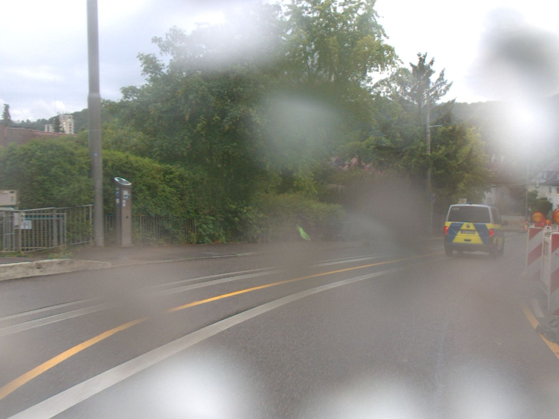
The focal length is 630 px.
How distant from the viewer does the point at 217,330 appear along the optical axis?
7289mm

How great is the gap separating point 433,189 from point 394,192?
1091cm

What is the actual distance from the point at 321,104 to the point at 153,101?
16.1 m

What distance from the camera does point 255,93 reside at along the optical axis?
2243 centimetres

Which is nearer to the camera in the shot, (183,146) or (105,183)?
(105,183)

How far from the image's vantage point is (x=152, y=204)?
18.4 metres

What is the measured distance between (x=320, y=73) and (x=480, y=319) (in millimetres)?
31792

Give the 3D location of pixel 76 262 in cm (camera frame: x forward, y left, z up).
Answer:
(1208, 396, -99)

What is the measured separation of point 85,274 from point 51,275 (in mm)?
659

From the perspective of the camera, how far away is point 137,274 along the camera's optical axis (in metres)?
12.0

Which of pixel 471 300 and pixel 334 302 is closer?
pixel 334 302

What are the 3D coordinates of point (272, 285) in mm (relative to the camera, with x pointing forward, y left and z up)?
(11623, 133, -1337)

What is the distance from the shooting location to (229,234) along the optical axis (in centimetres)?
2288

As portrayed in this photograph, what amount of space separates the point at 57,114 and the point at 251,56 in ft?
147

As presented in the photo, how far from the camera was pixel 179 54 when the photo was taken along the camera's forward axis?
2313 cm

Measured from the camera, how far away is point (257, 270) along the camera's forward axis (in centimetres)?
1390

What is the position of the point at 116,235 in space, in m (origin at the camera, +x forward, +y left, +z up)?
(16.84, 4.43, -0.66)

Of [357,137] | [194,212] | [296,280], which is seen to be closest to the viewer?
[296,280]

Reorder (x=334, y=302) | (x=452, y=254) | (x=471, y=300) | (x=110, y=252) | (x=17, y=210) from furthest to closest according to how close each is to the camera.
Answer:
(x=452, y=254) → (x=110, y=252) → (x=17, y=210) → (x=471, y=300) → (x=334, y=302)

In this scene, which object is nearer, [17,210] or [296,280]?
[296,280]

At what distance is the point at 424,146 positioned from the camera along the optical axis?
49306mm

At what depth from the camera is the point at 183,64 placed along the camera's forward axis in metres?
22.0

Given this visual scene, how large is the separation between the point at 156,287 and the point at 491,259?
567 inches
